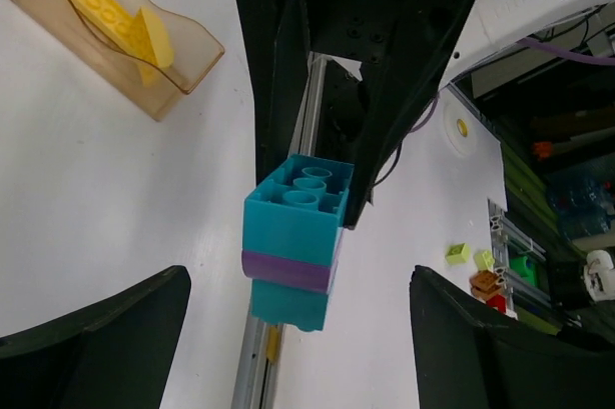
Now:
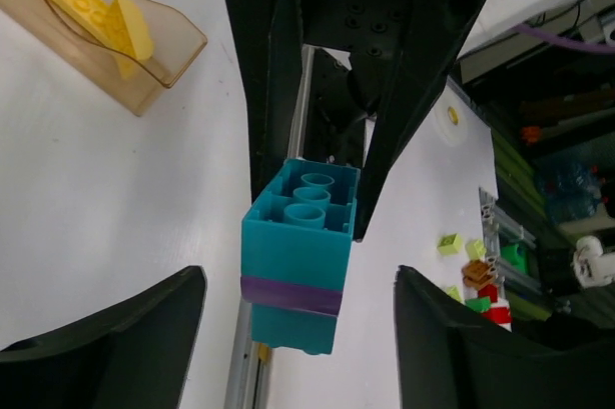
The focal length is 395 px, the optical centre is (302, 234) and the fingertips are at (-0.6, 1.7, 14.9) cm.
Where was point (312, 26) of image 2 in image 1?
[319, 36]
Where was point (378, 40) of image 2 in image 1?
[377, 49]
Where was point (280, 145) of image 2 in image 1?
[284, 141]
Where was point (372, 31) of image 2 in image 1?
[371, 41]
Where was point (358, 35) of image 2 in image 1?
[359, 44]
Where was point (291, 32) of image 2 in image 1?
[297, 40]
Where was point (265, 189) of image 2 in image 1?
[268, 177]
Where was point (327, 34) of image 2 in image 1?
[332, 43]
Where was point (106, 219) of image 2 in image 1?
[124, 218]
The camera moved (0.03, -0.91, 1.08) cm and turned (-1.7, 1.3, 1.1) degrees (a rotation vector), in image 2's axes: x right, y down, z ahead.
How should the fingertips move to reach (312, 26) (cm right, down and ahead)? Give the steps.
In image 1: (319, 36)
Lens distortion: small
Corrected for the turn = (319, 36) rotated by (1.7, -1.3, -1.1) degrees = (306, 21)
Disparity in x = 306 - 312 = -6 px, too small to triangulate
Depth by eye ~ 15.7 cm
Right of the camera = (x - centre x) * depth / focal length = (312 - 302) * 15.7 / 395 = 0.4 cm
Down from the camera = (y - centre y) * depth / focal length = (26 - 234) * 15.7 / 395 = -8.3 cm
From the fingertips = (right, down, depth) - fingertips = (0.4, -8.3, 15.7) - (-0.6, 1.7, 14.9) = (1.0, -10.0, 0.8) cm
Would the fingertips close on that exact spot? no
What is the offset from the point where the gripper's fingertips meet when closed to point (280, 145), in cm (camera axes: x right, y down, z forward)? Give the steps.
In image 1: (284, 141)
Lens distortion: small
Corrected for the turn = (284, 141) rotated by (1.7, -1.3, -1.1) degrees = (273, 129)
Disparity in y = 129 - 145 = -16 px
Pixels from centre = 129 - 234 = -105 px
Depth = (focal length * move down - pixels from centre * move ahead) / disparity = (395 * (-0.91) - (-105) * 1.08) / (-16) = (-359.45 - (-113.4)) / (-16) = -246.05 / (-16) = 15.4 cm
Right of the camera = (x - centre x) * depth / focal length = (280 - 302) * 15.4 / 395 = -0.9 cm
Down from the camera = (y - centre y) * depth / focal length = (145 - 234) * 15.4 / 395 = -3.5 cm
From the fingertips = (right, down, depth) - fingertips = (-0.9, -3.5, 15.4) - (-0.6, 1.7, 14.9) = (-0.3, -5.2, 0.5) cm
Would the fingertips close on that exact spot? no
